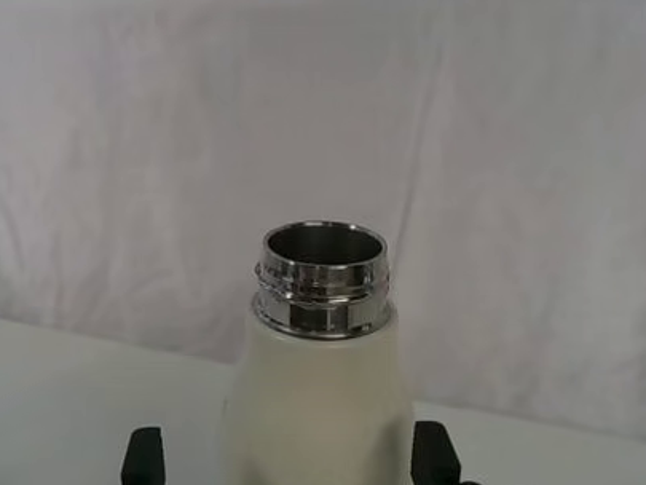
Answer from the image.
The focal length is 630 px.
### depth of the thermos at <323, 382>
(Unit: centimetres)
17.8 cm

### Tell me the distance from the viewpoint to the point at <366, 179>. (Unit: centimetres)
51.3 cm

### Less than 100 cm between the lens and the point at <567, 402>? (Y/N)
Y

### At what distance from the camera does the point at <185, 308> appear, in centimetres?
60.4 cm

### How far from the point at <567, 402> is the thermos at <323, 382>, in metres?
0.423 m

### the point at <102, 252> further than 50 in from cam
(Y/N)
N

